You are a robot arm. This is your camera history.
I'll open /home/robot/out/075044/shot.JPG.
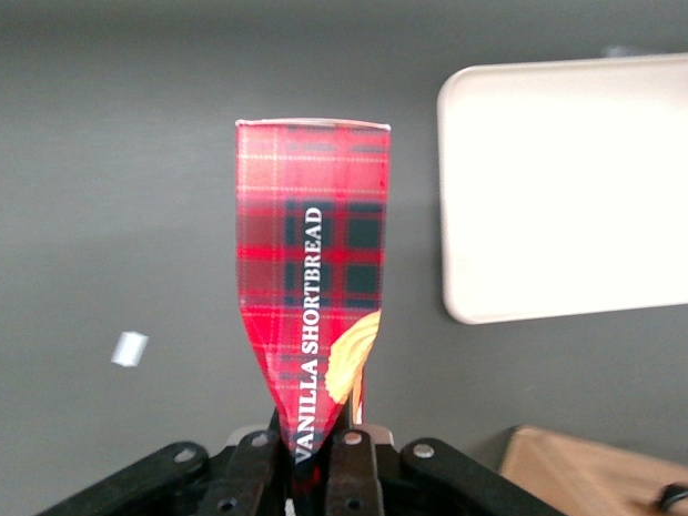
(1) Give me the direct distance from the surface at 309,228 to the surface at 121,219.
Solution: I get 38.3cm.
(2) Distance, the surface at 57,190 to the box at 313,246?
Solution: Just about 41.5cm.
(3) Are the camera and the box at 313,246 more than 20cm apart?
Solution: no
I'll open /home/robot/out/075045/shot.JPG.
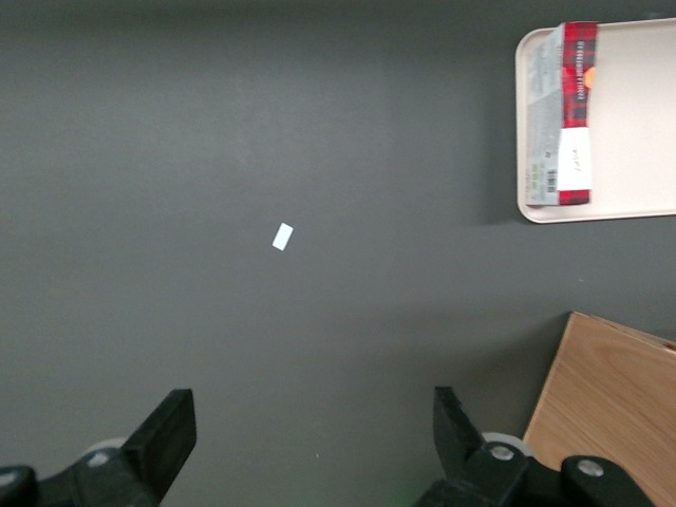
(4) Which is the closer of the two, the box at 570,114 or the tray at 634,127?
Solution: It looks like the box is nearer.
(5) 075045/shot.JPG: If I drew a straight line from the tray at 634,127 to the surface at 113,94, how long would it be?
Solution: Roughly 74.2cm in a straight line.
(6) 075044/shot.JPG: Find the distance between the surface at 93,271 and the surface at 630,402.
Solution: About 62.7cm apart.
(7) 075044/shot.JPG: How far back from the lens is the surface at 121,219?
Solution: About 43.1cm from the camera.
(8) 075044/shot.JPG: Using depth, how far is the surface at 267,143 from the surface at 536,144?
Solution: Just about 41.6cm.
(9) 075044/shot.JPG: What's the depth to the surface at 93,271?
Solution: Somewhere near 43.7cm.
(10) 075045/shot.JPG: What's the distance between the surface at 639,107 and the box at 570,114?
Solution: approx 18.3cm
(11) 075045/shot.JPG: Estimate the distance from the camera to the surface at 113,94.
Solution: About 58.0cm from the camera.
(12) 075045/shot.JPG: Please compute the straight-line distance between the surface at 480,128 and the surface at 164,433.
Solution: Around 57.4cm.
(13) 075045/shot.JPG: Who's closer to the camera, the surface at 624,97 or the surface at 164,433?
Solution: It looks like the surface at 164,433 is nearer.
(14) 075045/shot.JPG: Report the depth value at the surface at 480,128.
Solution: About 58.1cm.
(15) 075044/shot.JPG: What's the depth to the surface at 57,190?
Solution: Close to 42.2cm.
